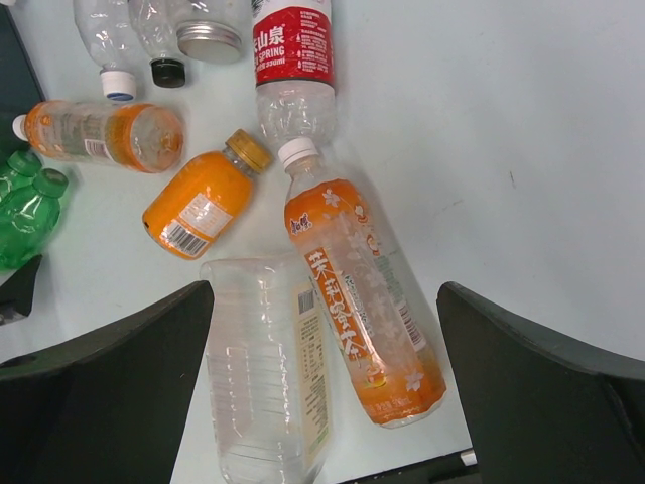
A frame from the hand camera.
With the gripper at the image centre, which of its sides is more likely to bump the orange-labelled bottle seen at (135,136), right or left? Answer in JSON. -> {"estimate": "left"}
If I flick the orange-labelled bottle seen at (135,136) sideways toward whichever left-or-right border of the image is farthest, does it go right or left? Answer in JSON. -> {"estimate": "right"}
